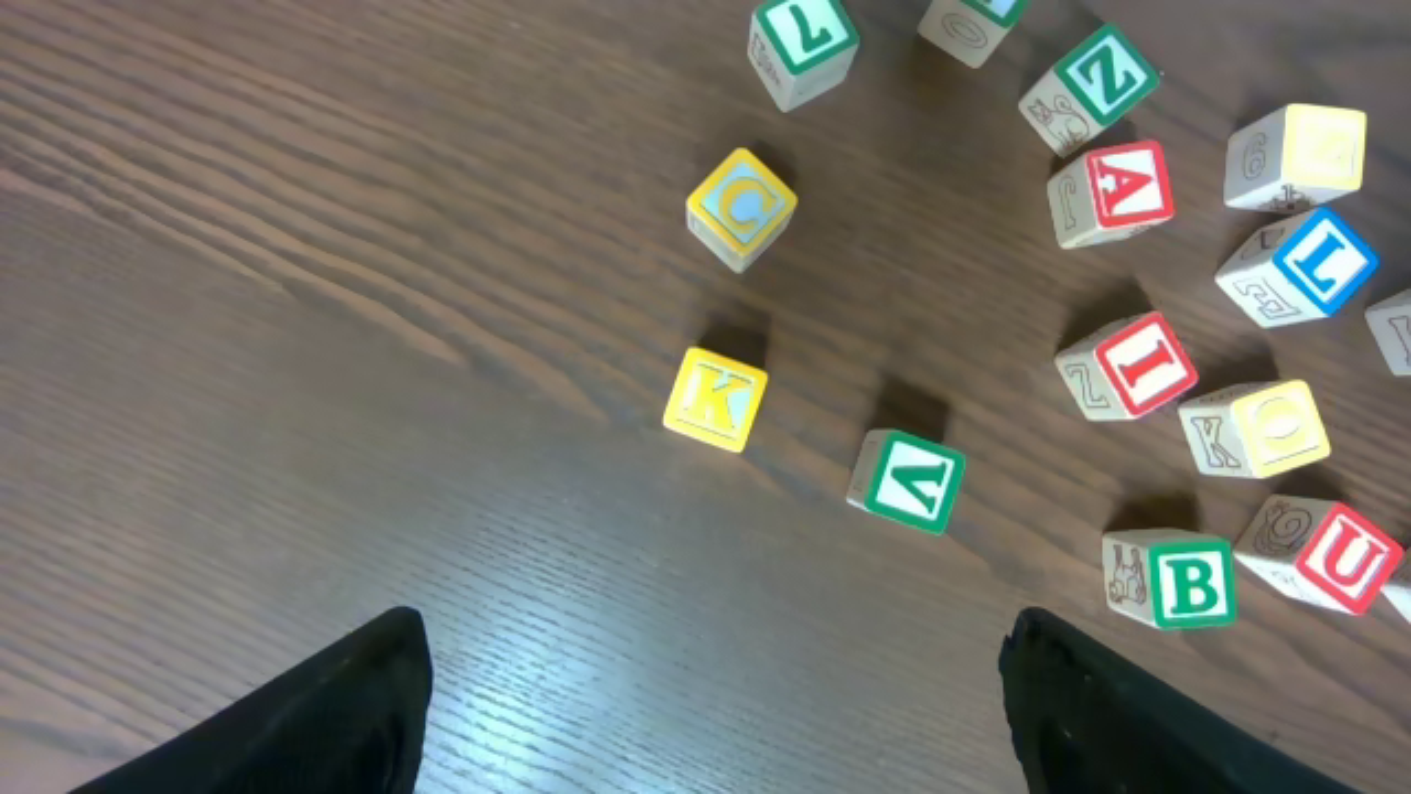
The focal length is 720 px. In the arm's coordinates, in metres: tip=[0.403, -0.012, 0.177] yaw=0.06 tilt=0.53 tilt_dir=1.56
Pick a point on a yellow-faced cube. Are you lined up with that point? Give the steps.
Yellow-faced cube: at (717, 393)
Spot straight below the gripper: (687, 519)
Error right in the image ≈ 0.009 m
Error up in the image ≈ 0.047 m
Image right, in the arm's axes = (cos(yaw), sin(yaw)) = (cos(0.06), sin(0.06)) = (0.998, 0.060)
Image up, in the arm's axes = (-sin(yaw), cos(yaw)) = (-0.060, 0.998)
Move = error right * image right + error up * image up = 0.009 * (0.998, 0.060) + 0.047 * (-0.060, 0.998) = (0.006, 0.047) m
New position = tip + move = (0.403, -0.012) + (0.006, 0.047) = (0.409, 0.035) m
Length of the move = sqrt(0.006^2 + 0.047^2) = 0.047 m
Lined up (within 0.02 m)? 0.047 >= 0.02, so no
